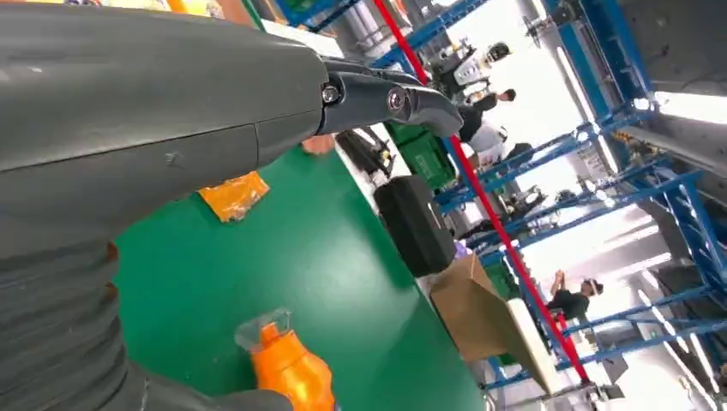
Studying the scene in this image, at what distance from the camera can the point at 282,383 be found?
332 millimetres

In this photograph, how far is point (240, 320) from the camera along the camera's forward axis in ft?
1.345
